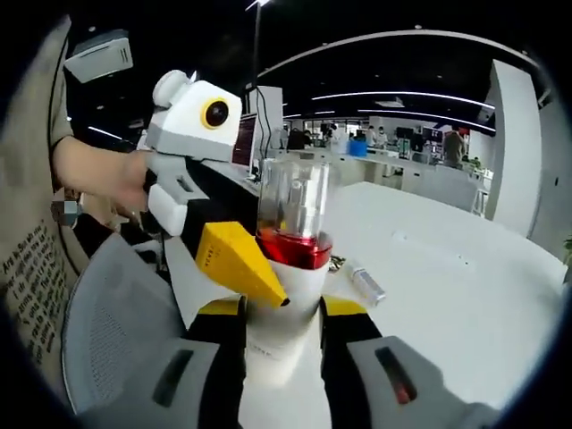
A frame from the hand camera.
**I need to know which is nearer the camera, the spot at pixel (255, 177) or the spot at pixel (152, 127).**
The spot at pixel (152, 127)

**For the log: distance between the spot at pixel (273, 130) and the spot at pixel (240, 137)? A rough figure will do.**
About 3.51 meters

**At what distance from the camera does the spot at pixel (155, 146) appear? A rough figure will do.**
About 0.11 meters

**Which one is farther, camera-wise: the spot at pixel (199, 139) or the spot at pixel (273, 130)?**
The spot at pixel (273, 130)

